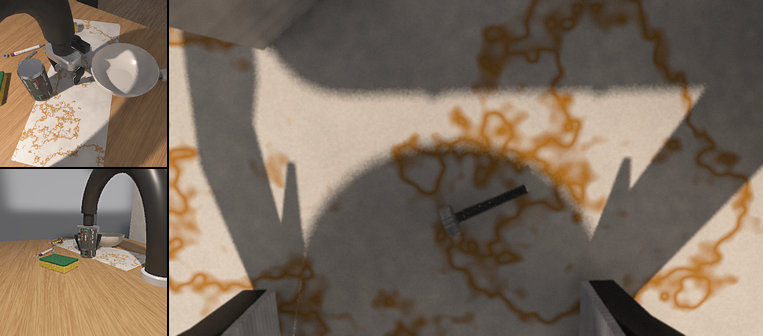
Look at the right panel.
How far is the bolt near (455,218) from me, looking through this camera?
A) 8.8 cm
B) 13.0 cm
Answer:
A)
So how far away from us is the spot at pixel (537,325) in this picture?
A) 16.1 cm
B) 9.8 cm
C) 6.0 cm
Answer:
B)
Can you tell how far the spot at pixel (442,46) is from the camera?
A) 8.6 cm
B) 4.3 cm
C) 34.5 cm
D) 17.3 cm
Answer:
A)
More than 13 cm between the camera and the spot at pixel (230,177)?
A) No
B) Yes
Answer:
A)
